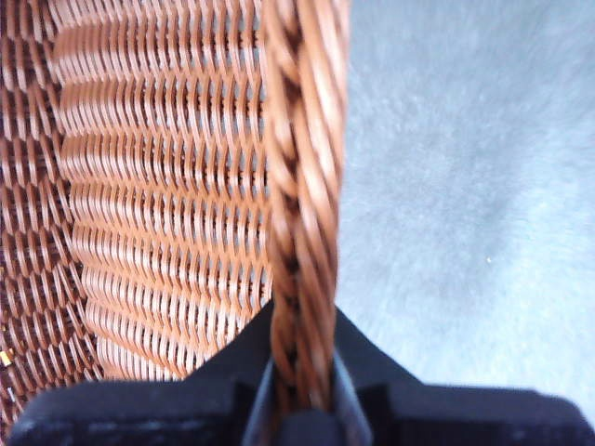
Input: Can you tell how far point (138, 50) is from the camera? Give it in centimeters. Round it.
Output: From the viewpoint of this photo, point (138, 50) is 20 cm away.
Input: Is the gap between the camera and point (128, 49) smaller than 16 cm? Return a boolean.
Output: false
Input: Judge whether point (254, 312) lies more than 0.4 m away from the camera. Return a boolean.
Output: false
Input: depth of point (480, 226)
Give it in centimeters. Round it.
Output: Looking through the camera, point (480, 226) is about 25 cm away.
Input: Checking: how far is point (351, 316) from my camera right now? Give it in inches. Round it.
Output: In camera coordinates, point (351, 316) has a depth of 11 in.
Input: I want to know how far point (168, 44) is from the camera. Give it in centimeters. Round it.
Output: From where the picture was taken, point (168, 44) is about 19 cm away.
